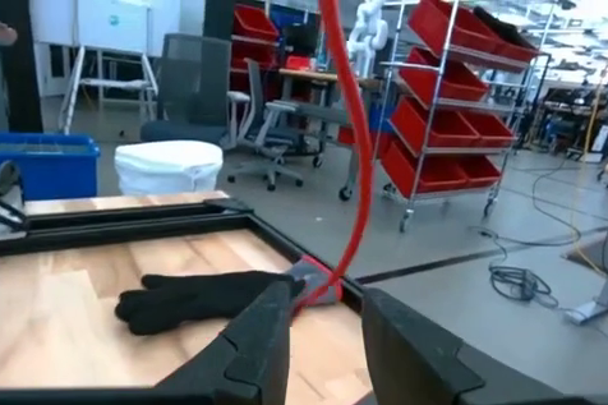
<question>To get my fingers lined up with the black glove at pixel (198,300), which way and how far do I move sideways in centimeters?</question>
<answer>left 9.7</answer>
